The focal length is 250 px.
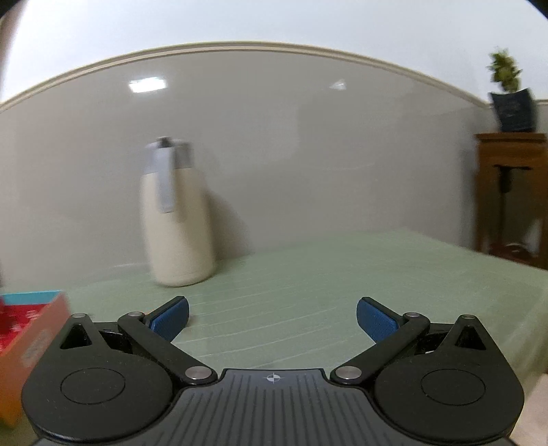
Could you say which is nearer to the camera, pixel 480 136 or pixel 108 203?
pixel 108 203

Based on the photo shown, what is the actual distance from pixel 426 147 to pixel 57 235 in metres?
1.149

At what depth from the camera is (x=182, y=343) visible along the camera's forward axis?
0.903 ft

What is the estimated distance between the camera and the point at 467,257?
42.4 cm

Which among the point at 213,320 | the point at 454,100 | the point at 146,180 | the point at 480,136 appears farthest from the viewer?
the point at 454,100

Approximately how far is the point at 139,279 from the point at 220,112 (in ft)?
1.392

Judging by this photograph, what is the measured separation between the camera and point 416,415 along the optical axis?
3.7cm

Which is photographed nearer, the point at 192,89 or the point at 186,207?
the point at 186,207

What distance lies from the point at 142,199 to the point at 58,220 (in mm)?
313

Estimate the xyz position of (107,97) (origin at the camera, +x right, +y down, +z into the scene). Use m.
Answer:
(-0.411, -0.341, 0.466)

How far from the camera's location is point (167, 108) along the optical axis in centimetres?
51.7

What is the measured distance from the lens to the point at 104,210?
0.515m

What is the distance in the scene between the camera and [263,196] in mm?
614

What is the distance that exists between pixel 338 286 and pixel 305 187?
31.6 centimetres

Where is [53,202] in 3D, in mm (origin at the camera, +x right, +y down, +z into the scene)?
(-557, -86, 469)

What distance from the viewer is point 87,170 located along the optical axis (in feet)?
1.594

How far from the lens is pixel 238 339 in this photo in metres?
0.282

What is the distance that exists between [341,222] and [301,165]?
19.0 cm

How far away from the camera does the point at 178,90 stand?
51.6 centimetres

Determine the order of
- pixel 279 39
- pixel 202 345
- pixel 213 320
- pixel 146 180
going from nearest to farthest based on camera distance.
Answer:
1. pixel 202 345
2. pixel 213 320
3. pixel 146 180
4. pixel 279 39

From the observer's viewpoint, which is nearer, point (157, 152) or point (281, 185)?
point (157, 152)

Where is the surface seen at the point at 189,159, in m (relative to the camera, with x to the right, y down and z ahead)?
(-0.157, -0.143, 0.447)

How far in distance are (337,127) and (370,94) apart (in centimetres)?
17.5
